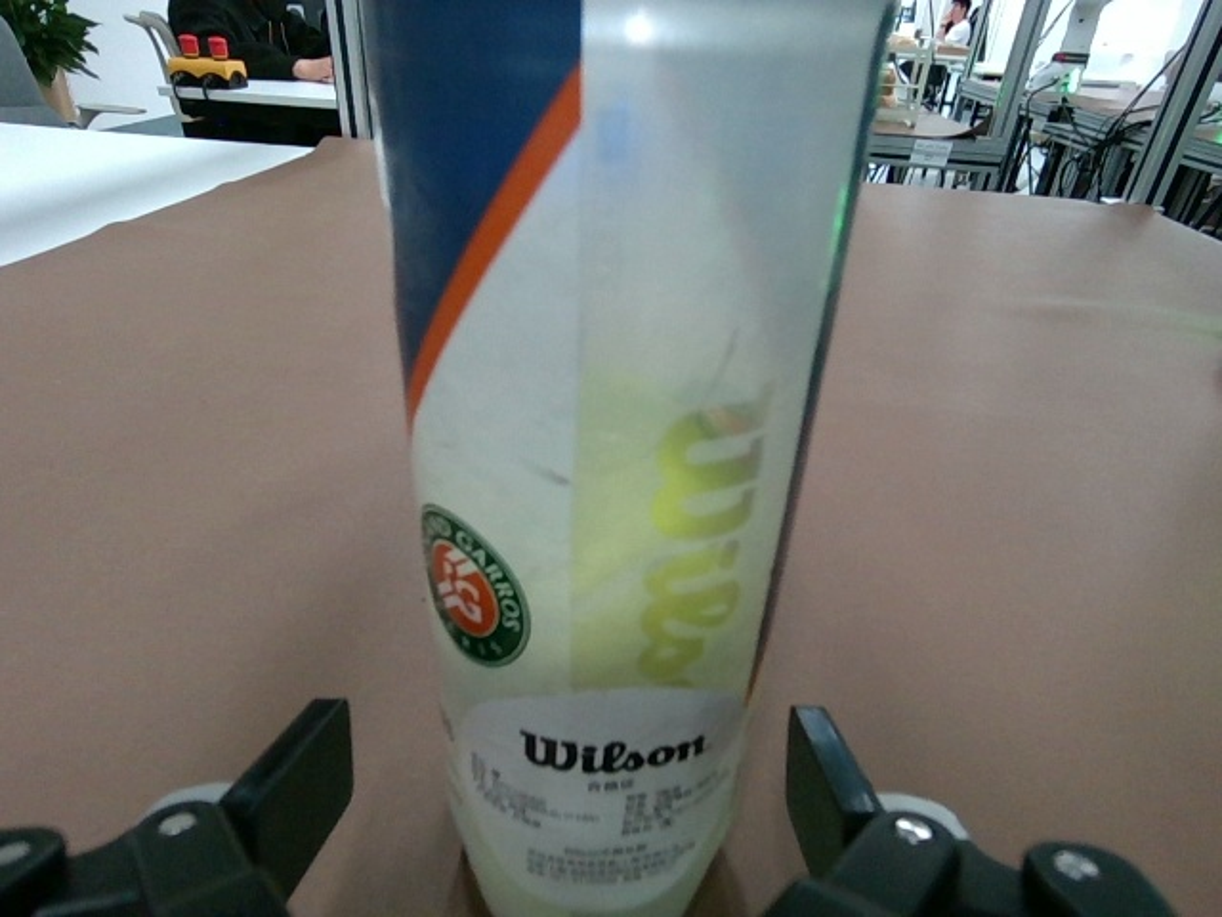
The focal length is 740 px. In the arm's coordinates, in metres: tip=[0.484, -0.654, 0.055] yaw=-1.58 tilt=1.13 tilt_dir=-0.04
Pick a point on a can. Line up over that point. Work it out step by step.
Can: pixel (611, 440)
Spot straight below the gripper: (568, 898)
Error right in the image ≈ 0.005 m
Error up in the image ≈ -0.022 m (as if seen from straight overhead; perspective puts the point's pixel above the landing spot)
Image right, in the arm's axes = (cos(yaw), sin(yaw)) = (cos(-1.58), sin(-1.58)) = (-0.009, -1.000)
Image up, in the arm's axes = (-sin(yaw), cos(yaw)) = (1.000, -0.009)
Move = error right · image right + error up · image up = 0.005 · (-0.009, -1.000) + (-0.022) · (1.000, -0.009) = (-0.022, -0.005) m
Target = tip + move = (0.484, -0.654) + (-0.022, -0.005) = (0.462, -0.659) m
Length of the move = √((-0.022)² + (-0.005)²) = 0.023 m
Lined up already (within 0.02 m)? 0.023 ≥ 0.02, so no
